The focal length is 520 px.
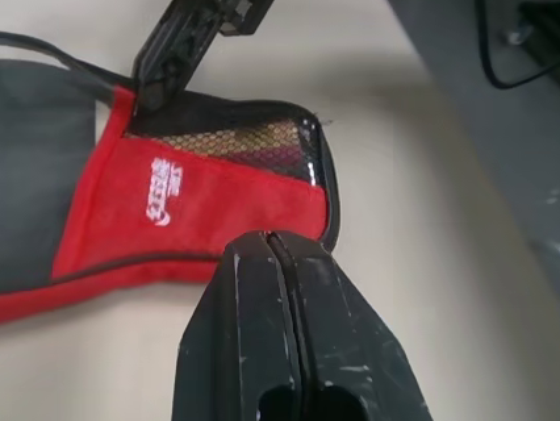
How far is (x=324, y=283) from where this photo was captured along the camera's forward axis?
7.5 centimetres

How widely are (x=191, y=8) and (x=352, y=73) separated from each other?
0.479ft

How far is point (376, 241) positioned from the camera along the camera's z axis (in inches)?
10.26

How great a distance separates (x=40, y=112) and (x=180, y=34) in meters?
0.09

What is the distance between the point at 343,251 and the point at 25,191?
0.16 m

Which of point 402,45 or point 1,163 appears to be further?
point 402,45

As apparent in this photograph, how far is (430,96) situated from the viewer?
0.36 m

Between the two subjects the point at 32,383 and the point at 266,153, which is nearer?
the point at 32,383

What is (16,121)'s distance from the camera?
0.27 metres

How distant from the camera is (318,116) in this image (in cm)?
32.8

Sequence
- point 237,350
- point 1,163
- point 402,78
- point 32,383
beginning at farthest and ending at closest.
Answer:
point 402,78
point 1,163
point 32,383
point 237,350

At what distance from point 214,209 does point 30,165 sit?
99mm

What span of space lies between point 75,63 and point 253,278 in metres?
0.28

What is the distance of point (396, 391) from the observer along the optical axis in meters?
0.06

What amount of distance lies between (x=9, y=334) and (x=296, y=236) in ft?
0.51

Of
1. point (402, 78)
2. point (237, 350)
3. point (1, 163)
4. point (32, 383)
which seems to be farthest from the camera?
point (402, 78)

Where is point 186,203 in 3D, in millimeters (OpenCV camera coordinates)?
(-44, -3, 241)

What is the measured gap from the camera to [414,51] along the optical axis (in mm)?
403

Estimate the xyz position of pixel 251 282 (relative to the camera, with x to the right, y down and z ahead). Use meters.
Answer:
(-0.004, 0.010, 0.074)

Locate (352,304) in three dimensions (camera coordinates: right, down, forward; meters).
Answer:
(0.010, 0.013, 0.072)

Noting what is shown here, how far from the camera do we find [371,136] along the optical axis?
0.32 metres

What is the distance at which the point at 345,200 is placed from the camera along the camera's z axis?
0.28 metres

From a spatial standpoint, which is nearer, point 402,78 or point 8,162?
point 8,162
